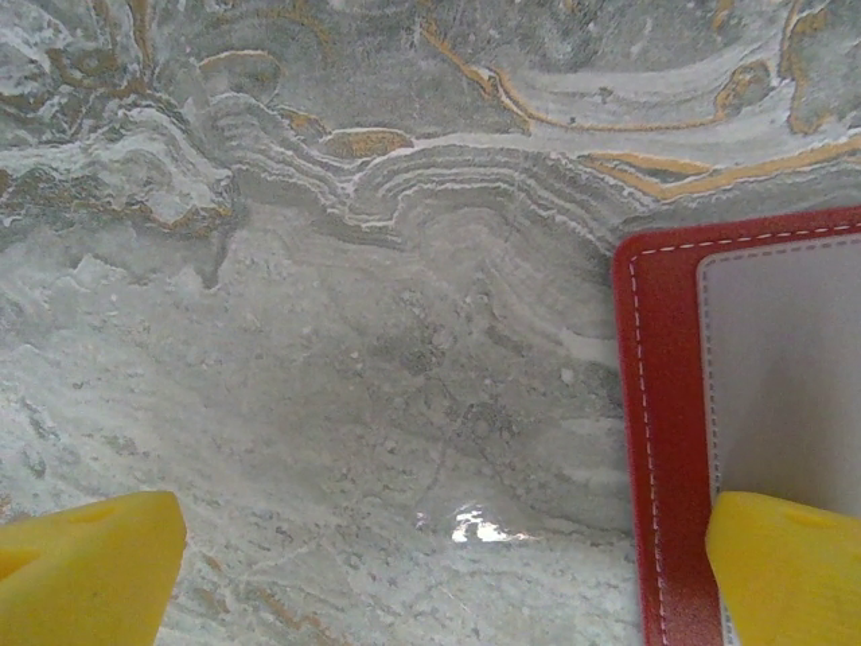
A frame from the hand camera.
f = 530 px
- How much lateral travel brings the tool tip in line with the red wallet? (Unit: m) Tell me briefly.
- It comes to 0.052 meters right.
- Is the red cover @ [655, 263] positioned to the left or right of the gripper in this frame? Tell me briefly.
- I'd say right.
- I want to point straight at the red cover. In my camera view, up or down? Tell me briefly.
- Move the hand up.
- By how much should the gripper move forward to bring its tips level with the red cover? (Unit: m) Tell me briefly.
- The red cover is 0.018 meters ahead.
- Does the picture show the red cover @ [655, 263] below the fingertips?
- No.
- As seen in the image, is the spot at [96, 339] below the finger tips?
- No.
